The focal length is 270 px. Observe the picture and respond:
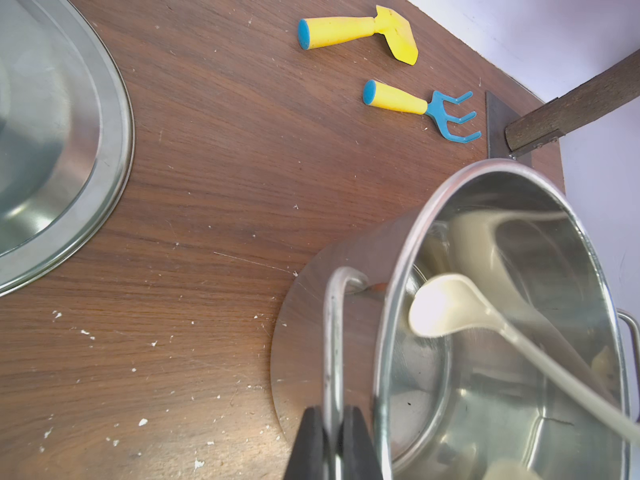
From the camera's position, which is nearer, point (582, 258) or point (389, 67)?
point (582, 258)

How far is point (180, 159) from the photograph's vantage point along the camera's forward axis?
0.260m

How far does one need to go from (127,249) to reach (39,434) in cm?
12.7

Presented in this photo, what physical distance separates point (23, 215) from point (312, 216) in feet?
0.743

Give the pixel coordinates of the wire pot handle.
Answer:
(336, 333)

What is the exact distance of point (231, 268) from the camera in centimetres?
25.9

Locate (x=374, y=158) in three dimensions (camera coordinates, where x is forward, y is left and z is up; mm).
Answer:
(361, -73, 100)

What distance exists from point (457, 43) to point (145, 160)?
55.5 centimetres

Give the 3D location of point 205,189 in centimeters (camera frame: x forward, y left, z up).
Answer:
(26.4, 10.8, 4.4)

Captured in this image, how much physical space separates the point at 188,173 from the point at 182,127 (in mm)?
42

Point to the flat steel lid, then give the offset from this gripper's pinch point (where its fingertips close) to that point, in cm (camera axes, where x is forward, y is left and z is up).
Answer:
(30,145), offset (11.7, 21.3, 12.1)

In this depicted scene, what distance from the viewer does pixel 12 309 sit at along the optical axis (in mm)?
190

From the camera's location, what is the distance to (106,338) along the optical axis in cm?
20.8

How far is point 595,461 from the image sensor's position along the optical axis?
193 millimetres

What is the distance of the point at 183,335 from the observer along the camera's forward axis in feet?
0.755

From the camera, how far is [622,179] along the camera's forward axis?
0.572m

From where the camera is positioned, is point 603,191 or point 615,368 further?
point 603,191

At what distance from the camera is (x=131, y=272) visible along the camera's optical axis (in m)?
0.225

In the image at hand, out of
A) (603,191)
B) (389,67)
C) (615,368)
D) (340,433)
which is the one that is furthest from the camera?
(603,191)
